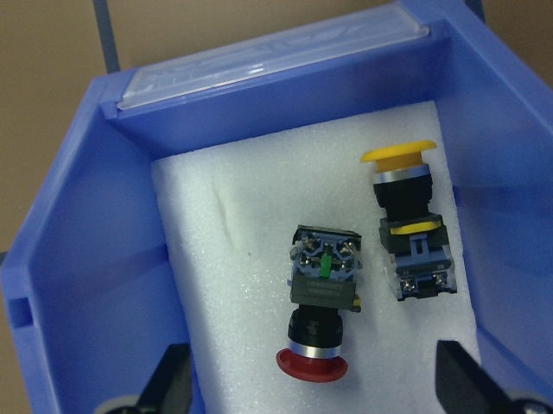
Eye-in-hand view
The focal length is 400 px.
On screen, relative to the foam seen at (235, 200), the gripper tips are lower.
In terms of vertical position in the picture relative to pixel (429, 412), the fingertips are further up.
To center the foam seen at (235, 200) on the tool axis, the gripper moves 3.9 centimeters left and 5.3 centimeters up.
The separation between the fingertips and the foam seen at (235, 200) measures 10.9 centimeters.
